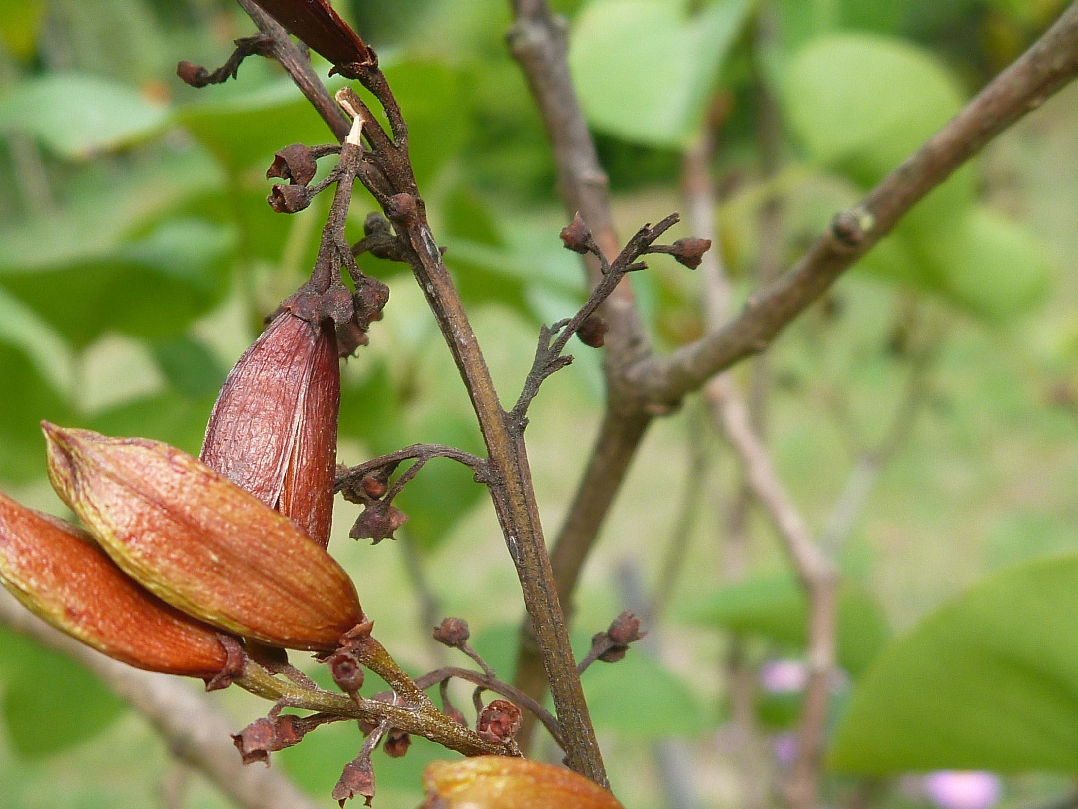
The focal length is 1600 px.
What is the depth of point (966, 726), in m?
0.147
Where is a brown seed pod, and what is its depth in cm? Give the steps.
Pixel: (204, 542)
Opposite edges: (42, 426), (348, 633)
Span in the image = √((348 − 42)² + (633 − 426)²) = 369 px
Physical span ≈ 1.5 cm
Depth = focal length × physical span / span in the image = 1600 × 1.5 / 369 = 6.5 cm
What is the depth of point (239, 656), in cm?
6.9
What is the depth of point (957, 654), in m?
0.141
